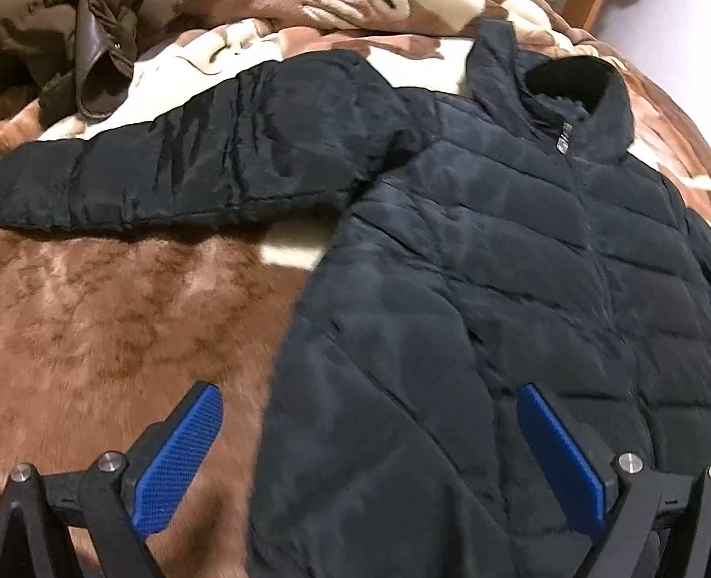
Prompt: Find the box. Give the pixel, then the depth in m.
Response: I can't tell, because I don't see any box.

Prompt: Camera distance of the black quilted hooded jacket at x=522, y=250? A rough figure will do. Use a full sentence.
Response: The camera is separated from the black quilted hooded jacket at x=522, y=250 by 0.26 meters.

